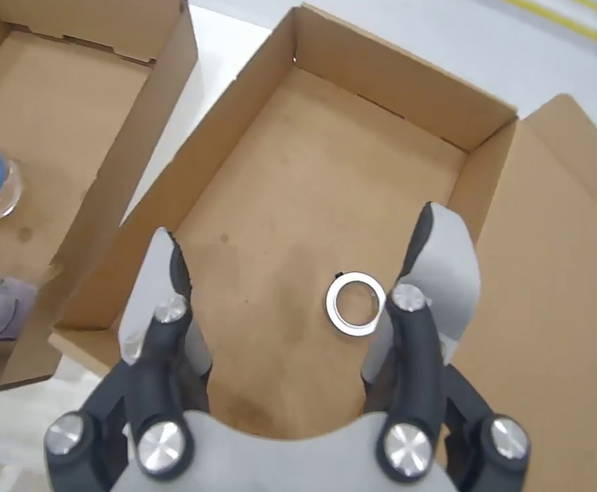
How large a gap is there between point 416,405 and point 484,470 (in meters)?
0.022

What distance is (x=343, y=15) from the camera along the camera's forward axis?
1.375m

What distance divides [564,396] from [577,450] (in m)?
0.048

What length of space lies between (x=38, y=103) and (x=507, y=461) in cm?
40.4

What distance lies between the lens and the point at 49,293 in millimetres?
198

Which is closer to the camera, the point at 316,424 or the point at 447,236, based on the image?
the point at 447,236

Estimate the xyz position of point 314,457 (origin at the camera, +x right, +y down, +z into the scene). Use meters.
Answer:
(0.003, 0.038, 0.059)

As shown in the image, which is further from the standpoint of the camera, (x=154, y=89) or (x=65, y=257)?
(x=154, y=89)

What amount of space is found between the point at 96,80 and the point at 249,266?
0.237m

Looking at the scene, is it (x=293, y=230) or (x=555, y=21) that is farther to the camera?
(x=555, y=21)

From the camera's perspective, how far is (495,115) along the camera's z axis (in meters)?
0.265

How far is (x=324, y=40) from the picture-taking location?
280mm

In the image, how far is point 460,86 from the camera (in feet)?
0.853

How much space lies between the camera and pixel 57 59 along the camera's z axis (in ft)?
0.970

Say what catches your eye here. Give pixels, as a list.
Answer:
- silver metal ring [354,303]

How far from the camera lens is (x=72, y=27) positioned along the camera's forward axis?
11.21 inches

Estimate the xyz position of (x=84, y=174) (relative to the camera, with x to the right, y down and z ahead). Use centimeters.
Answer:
(-18.8, -6.3, 27.4)

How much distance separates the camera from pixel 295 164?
0.296 meters
